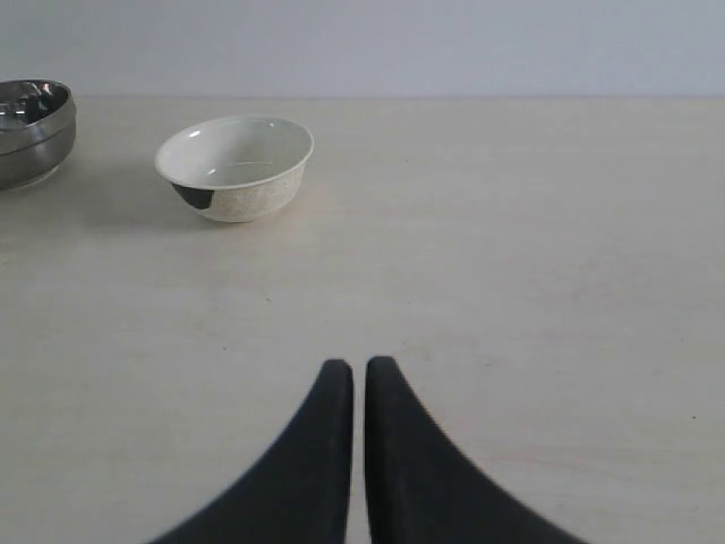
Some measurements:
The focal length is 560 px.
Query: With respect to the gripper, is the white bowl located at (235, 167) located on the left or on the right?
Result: left
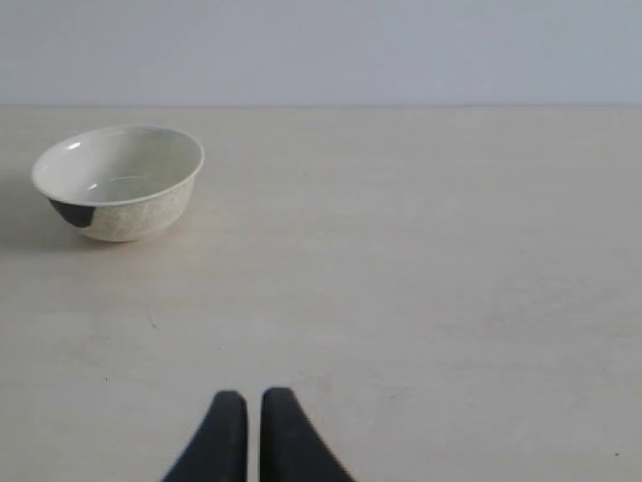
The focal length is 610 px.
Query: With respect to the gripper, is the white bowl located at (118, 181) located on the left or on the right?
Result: left
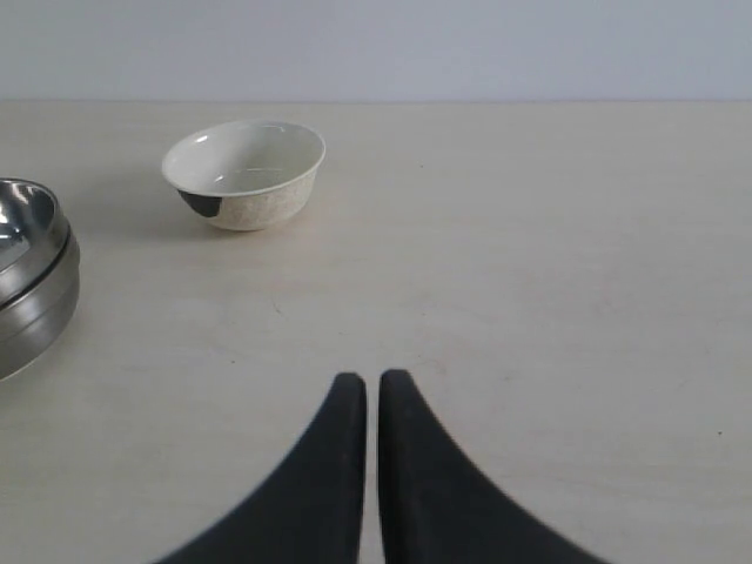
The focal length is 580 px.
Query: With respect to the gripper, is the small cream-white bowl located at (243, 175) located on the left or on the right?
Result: left
